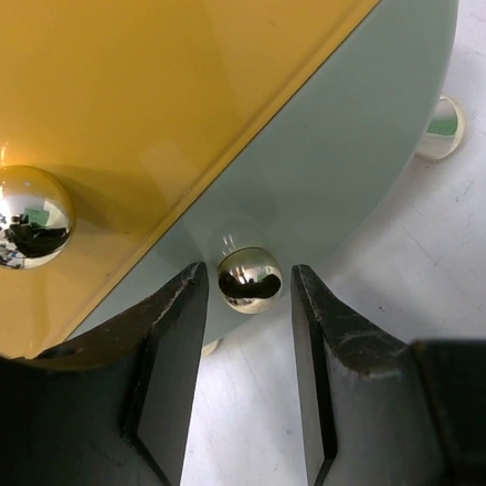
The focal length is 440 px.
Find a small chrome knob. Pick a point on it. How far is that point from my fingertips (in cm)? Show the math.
Where the fingertips would meet: at (247, 274), depth ≈ 14.9 cm
Small chrome knob: at (18, 214), depth ≈ 9.0 cm
Ahead = object depth − fingertip depth = 9.0 − 14.9 = -5.9 cm
Right of the fingertips ≈ -4.6 cm
Down from the fingertips ≈ -1.9 cm
Distance = √(ahead² + right² + down²) = √((-5.9)² + (-4.6)² + (-1.9)²) = 7.7 cm
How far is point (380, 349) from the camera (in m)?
0.076
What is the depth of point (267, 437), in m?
0.198
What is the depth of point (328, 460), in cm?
7.3
